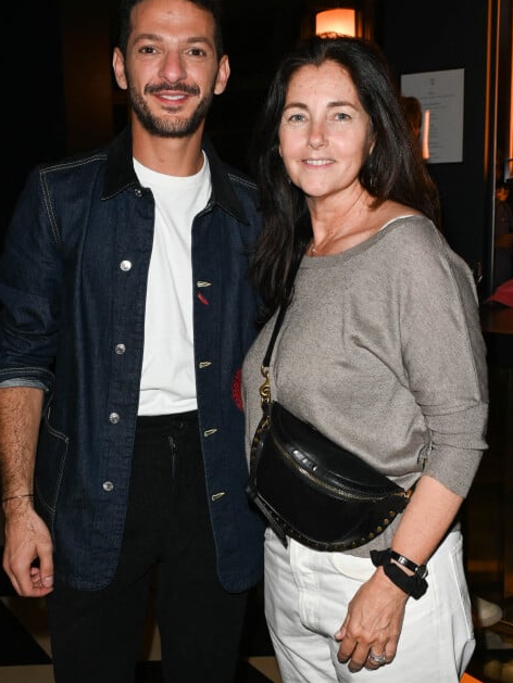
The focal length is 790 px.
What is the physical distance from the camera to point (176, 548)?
4.91 ft

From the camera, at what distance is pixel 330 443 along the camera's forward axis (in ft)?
4.05

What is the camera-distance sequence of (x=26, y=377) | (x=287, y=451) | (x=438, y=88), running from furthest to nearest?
(x=438, y=88) > (x=26, y=377) > (x=287, y=451)

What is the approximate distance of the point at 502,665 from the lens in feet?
7.86

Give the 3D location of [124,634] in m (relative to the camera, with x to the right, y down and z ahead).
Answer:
(-0.25, 0.56, 1.49)

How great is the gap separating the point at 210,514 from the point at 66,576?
282mm

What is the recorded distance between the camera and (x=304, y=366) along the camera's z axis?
124cm

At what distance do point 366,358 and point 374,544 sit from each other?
0.97 feet

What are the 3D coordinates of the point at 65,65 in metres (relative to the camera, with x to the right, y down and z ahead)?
(-1.04, -1.51, 4.29)

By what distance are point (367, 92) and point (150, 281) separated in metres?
0.51

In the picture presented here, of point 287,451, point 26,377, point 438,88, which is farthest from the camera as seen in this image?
point 438,88

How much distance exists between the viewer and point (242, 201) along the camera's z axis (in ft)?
5.23

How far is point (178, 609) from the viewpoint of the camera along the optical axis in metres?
1.54

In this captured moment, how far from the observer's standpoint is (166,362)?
1461 mm

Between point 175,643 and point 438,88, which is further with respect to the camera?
point 438,88

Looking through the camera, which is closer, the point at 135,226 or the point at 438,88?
the point at 135,226

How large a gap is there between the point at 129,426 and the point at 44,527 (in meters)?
0.25

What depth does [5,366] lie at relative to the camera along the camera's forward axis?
1.46 m

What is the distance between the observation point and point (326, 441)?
1.23m

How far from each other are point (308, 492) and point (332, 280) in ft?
1.11

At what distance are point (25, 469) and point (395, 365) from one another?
713 millimetres

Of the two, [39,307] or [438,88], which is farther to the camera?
[438,88]

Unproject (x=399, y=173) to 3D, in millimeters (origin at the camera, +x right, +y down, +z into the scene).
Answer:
(234, -276, 1288)
